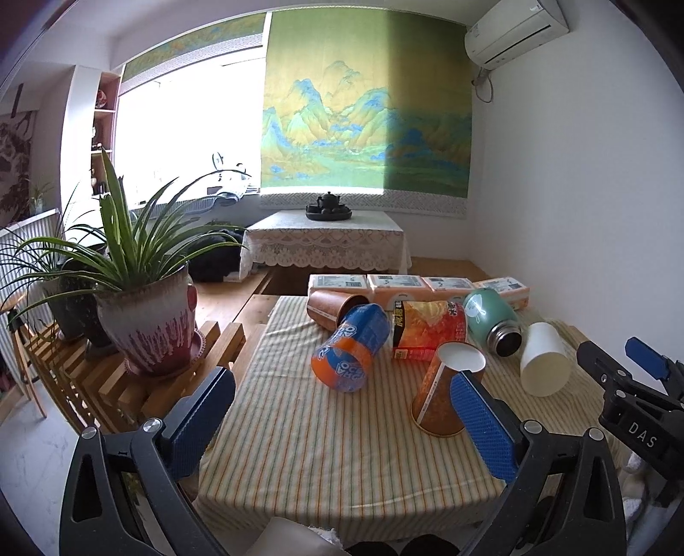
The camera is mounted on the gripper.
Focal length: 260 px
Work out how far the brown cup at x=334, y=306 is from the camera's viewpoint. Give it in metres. ~0.383 metres
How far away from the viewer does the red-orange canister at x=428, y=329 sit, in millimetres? ~318 millimetres
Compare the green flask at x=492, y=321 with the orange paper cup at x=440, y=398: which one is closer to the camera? the orange paper cup
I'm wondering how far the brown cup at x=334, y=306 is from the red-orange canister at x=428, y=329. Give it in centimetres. ~13.9 centimetres
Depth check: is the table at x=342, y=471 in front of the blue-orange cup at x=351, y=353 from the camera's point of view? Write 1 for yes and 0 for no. 1
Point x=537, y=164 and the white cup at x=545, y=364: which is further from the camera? point x=537, y=164
